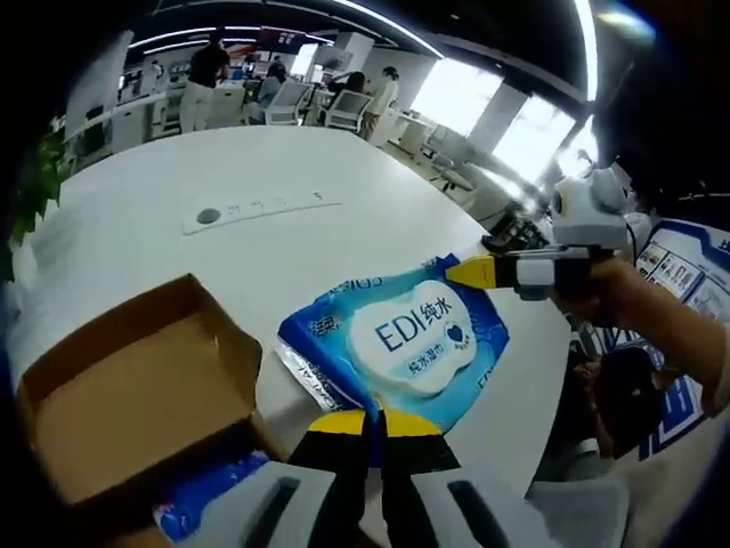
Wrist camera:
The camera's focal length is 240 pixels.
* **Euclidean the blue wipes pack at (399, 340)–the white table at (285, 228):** 10.8in
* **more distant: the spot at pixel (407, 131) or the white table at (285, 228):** the spot at pixel (407, 131)
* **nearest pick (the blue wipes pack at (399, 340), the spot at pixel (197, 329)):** the blue wipes pack at (399, 340)
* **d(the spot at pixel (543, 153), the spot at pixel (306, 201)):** 170.6in
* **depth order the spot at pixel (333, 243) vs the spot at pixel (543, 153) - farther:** the spot at pixel (543, 153)
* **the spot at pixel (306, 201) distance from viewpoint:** 15.8in
